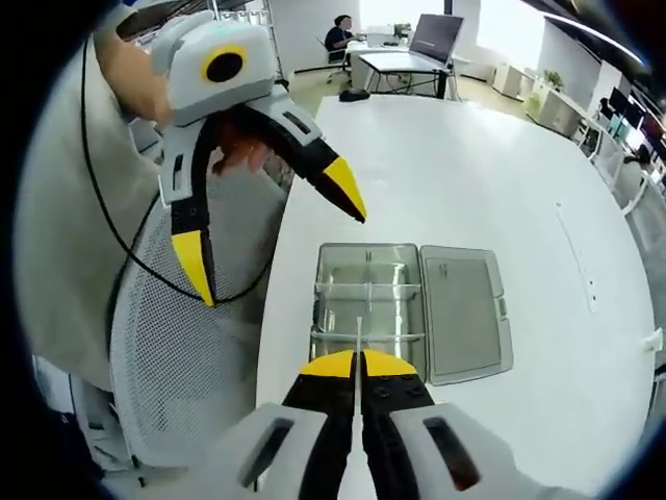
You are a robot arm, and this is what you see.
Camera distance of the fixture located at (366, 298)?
approximately 27.1 cm

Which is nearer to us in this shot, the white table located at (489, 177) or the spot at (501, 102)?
the white table located at (489, 177)

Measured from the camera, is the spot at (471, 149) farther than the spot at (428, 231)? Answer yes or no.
yes

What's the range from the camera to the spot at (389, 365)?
approximately 9.2 cm

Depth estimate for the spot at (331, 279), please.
approximately 28.7 cm

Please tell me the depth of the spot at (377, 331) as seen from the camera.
approximately 25.0 cm

